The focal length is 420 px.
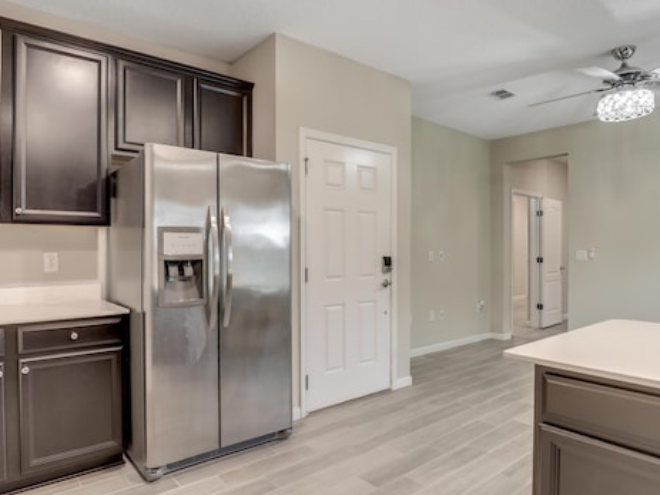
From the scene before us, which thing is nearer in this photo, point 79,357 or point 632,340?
point 632,340

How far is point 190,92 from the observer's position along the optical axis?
2.91m

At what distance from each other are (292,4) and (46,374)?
261cm

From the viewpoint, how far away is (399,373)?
12.9 feet

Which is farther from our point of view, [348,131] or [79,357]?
[348,131]

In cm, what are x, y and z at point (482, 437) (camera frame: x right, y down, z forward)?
(102, 129, 298)

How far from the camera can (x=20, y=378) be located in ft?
6.68

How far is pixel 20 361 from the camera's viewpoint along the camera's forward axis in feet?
6.67

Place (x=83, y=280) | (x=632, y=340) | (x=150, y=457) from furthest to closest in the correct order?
(x=83, y=280)
(x=150, y=457)
(x=632, y=340)

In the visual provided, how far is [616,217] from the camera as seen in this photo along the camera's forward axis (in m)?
5.08

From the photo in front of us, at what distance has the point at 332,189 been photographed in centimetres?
341

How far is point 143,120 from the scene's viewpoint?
8.86ft

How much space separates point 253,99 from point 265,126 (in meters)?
0.30

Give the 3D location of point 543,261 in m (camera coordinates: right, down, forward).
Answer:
(3.24, 0.22, 6.81)

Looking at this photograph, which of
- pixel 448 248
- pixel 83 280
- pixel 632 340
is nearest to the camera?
pixel 632 340

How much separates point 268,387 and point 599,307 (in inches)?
170

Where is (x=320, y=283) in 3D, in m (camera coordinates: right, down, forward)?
(-0.09, 0.28, 3.31)

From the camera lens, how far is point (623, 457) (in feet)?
4.71

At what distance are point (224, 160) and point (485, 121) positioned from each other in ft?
12.7

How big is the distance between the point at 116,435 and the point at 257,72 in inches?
105

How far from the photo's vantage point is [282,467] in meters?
2.46

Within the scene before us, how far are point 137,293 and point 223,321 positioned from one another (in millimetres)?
515

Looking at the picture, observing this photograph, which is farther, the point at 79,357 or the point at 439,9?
the point at 439,9
